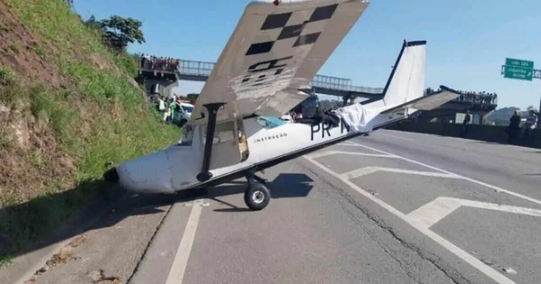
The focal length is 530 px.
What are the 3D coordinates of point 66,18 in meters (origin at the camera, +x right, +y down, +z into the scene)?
(-6.58, -3.98, 16.92)

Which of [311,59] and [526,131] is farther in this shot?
[526,131]

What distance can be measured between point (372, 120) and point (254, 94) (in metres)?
3.51

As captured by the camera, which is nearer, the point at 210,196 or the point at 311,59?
the point at 311,59

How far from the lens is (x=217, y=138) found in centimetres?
951

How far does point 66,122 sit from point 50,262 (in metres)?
4.10

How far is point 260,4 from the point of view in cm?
464

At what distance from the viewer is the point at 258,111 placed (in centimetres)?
1008

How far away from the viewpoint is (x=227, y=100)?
848 centimetres

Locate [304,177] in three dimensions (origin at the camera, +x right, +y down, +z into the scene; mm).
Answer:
(822, 855, 12703)

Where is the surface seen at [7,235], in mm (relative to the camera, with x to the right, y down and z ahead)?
(-3079, 1102, 6168)

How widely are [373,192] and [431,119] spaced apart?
4537 centimetres

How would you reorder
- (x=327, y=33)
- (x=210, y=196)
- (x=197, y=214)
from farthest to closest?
(x=210, y=196) → (x=197, y=214) → (x=327, y=33)

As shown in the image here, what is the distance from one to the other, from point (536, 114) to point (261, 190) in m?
31.8

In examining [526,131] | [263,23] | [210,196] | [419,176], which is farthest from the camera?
[526,131]

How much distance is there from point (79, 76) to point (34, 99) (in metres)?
4.16

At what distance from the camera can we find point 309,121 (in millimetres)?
10797

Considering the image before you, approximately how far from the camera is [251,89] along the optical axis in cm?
813

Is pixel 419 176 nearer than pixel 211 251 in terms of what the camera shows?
No

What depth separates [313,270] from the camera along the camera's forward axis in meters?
5.66

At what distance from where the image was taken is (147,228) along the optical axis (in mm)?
7875

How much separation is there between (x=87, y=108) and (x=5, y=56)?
2498 mm

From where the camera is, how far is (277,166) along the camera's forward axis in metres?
15.1
